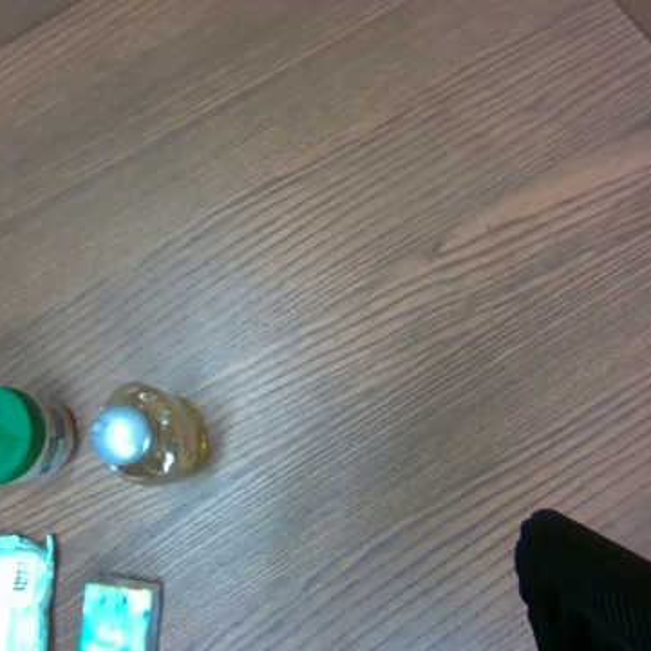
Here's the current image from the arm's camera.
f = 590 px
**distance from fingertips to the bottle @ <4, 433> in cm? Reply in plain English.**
It's 33.2 cm.

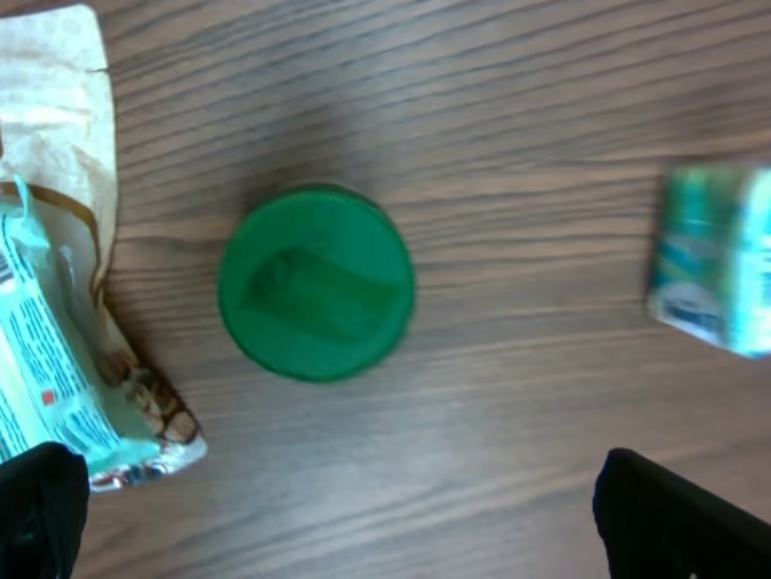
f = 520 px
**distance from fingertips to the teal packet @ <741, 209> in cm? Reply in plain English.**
It's 20.5 cm.

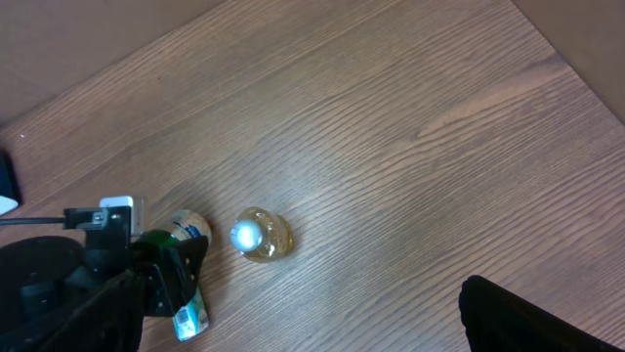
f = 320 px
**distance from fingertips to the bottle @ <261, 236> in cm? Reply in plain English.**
It's 28.5 cm.

